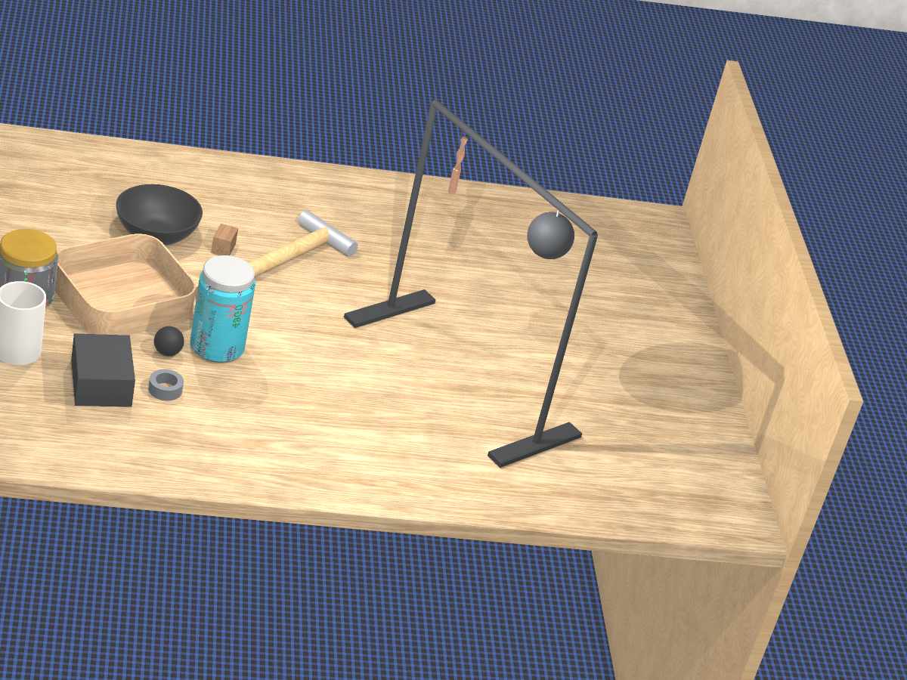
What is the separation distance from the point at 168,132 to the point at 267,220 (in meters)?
1.676

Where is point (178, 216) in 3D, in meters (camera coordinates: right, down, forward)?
(-0.443, -0.199, 3.368)

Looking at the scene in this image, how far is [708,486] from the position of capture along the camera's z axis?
3096mm

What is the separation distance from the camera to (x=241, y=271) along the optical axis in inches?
120.24

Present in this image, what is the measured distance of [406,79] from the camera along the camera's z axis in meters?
5.466

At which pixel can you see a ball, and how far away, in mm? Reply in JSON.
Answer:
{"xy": [168, 341], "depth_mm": 3068}

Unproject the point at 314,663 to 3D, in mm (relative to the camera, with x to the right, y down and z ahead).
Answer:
(-249, 578, 3724)

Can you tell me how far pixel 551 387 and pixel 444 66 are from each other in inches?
105.23

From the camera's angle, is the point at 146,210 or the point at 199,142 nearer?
the point at 146,210

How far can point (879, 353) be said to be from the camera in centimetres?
486.5

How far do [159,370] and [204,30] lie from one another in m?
2.588

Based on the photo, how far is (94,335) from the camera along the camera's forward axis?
3022 millimetres

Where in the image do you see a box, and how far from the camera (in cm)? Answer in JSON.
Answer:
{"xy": [103, 370], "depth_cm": 296.1}

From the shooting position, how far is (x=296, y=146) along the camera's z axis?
509.8cm

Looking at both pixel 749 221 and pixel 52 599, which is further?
pixel 52 599

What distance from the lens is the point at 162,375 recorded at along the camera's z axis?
303.6 cm

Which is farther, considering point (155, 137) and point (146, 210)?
point (155, 137)

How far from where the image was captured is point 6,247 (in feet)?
10.085

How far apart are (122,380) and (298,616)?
3.229ft
